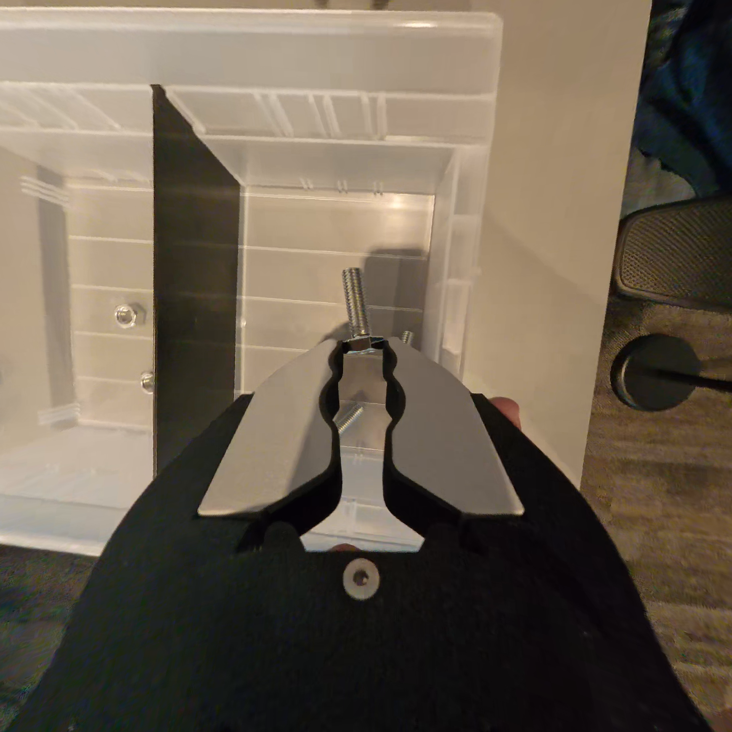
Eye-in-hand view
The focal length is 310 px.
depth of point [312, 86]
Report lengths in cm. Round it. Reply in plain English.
Seen from the camera, point [312, 86] lies at a depth of 13 cm.
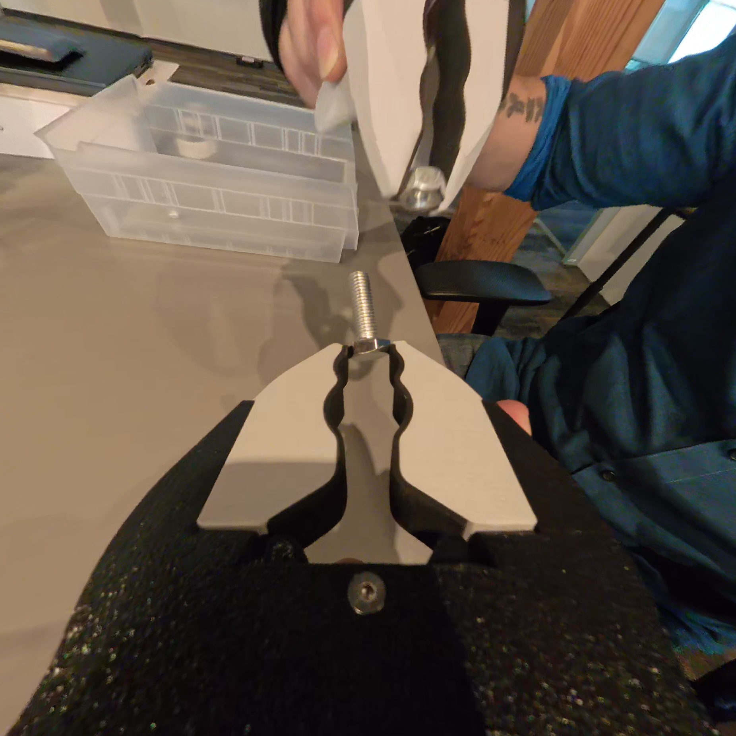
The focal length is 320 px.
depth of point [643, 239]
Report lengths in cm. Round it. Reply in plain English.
Seen from the camera, point [643, 239] lies at a depth of 81 cm.
